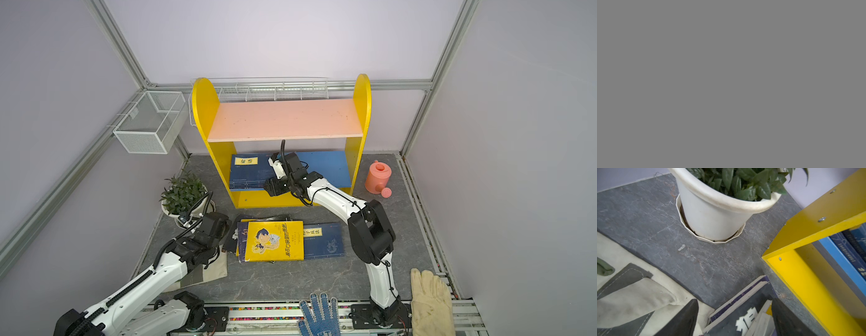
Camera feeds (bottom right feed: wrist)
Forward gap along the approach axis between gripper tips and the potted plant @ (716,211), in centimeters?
Estimated 6.6 cm.

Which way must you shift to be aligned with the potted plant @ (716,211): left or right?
Left, no doubt.

